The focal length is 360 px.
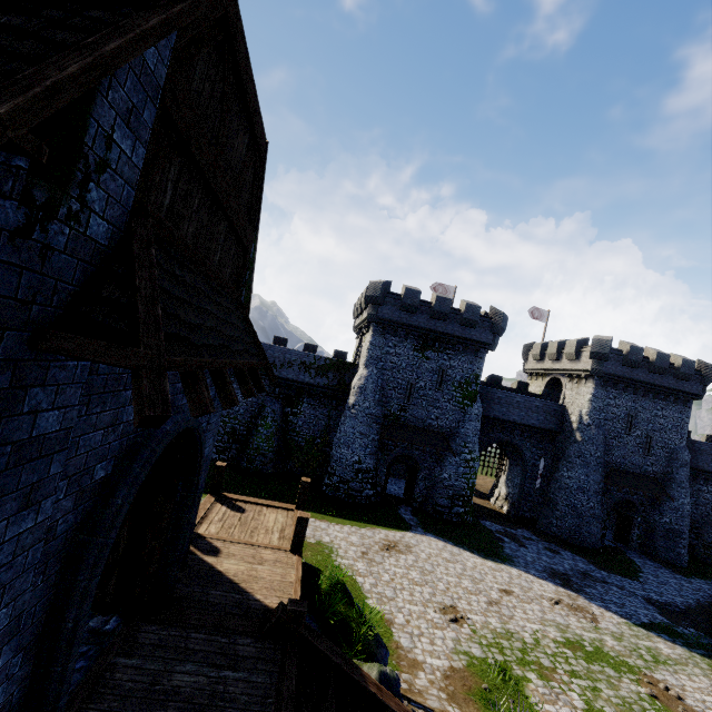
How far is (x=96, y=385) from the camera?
127 inches

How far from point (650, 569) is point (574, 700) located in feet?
71.1

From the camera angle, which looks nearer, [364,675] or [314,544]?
[364,675]

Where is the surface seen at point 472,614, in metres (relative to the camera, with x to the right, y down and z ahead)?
(5.06, 11.26, 15.49)

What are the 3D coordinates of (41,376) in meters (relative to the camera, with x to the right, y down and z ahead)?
(-2.18, 0.14, 2.47)

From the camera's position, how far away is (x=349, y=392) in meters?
30.7

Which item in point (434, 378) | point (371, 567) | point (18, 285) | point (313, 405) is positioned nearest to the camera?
point (18, 285)

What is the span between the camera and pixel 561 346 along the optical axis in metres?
35.0

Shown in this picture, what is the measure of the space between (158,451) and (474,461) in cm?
2818

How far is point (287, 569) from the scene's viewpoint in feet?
28.7

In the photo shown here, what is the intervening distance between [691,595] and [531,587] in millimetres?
14191

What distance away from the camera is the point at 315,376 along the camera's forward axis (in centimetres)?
3044

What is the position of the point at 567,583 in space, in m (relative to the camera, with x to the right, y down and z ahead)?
(12.42, 13.33, 20.86)

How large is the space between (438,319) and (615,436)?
61.6 feet

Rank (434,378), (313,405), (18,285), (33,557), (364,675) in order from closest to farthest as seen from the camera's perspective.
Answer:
(18,285) < (33,557) < (364,675) < (434,378) < (313,405)

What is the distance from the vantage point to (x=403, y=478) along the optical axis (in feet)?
120

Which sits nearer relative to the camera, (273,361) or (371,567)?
(371,567)

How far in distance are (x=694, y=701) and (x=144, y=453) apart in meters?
21.1

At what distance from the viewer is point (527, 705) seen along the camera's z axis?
11312 mm

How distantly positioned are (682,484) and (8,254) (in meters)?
43.4

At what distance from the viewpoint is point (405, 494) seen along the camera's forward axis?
96.3 ft

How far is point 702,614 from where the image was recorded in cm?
2125

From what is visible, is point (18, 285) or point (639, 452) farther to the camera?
point (639, 452)
